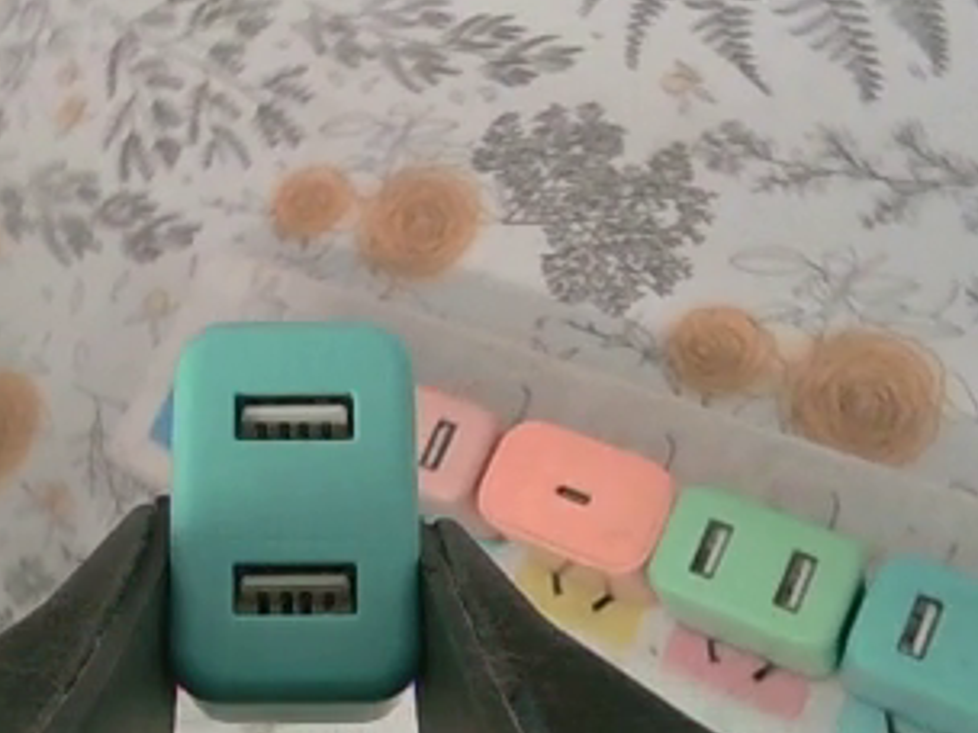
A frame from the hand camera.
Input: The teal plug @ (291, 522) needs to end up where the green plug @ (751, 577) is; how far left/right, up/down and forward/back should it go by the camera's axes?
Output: 9 centimeters right, 3 centimeters down and 13 centimeters forward
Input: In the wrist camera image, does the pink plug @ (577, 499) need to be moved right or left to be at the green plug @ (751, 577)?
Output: right
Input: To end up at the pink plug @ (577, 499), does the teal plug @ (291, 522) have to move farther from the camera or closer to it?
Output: farther
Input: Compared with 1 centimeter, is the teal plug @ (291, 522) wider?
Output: yes
